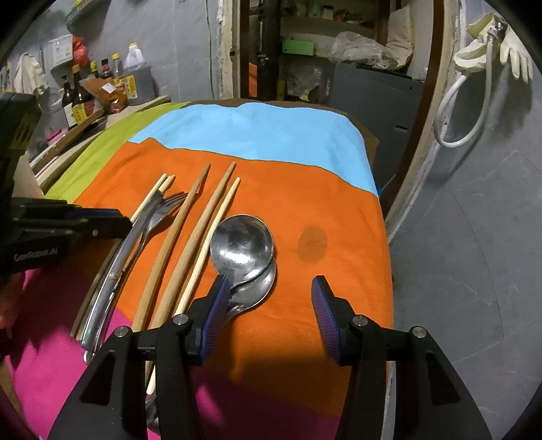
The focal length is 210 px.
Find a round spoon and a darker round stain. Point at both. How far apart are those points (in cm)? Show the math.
Round spoon: at (241, 242), depth ≈ 13.3 cm
Darker round stain: at (311, 245), depth ≈ 14.8 cm
Gap across the image ≈ 4.8 cm
Depth gap = 14.8 - 13.3 = 1.5 cm
Total distance = √(gap across the image² + depth gap²) = √(4.8² + 1.5²) = 5.0 cm
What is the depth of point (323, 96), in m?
0.97
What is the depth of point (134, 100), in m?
0.52
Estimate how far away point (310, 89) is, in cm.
147.8
